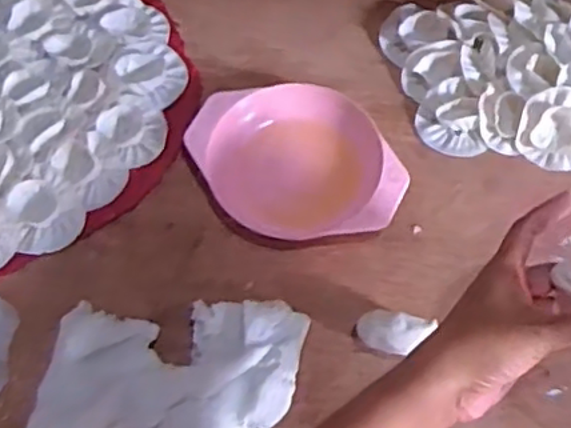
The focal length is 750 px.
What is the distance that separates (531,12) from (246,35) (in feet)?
0.906

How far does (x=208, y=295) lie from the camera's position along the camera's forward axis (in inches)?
24.52

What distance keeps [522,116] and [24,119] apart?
44.0 cm

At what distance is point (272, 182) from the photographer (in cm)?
64.5

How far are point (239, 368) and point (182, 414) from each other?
1.99 inches

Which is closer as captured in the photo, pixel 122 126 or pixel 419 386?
pixel 419 386

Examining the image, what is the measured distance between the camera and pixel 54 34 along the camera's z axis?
73.7 cm

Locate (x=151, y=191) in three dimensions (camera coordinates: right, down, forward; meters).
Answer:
(-0.115, -0.020, 0.668)

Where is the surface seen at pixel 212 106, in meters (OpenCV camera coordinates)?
(-0.063, -0.096, 0.673)

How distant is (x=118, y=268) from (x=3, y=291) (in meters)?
0.092

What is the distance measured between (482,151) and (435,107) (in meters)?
0.058

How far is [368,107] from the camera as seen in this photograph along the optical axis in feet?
2.270

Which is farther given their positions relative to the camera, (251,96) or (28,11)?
(28,11)

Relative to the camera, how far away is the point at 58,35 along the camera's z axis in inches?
28.89

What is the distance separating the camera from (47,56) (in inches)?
28.50

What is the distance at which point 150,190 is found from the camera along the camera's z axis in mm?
668

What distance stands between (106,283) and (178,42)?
25.1 centimetres

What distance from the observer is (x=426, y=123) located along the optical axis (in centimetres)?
67.2

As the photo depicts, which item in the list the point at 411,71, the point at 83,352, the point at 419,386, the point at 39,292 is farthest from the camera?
the point at 411,71

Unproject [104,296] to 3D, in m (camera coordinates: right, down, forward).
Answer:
(-0.143, 0.066, 0.623)

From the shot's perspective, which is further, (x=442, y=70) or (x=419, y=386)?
(x=442, y=70)

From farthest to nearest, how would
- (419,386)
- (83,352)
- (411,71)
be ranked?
(411,71), (83,352), (419,386)

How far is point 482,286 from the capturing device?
45.4 centimetres
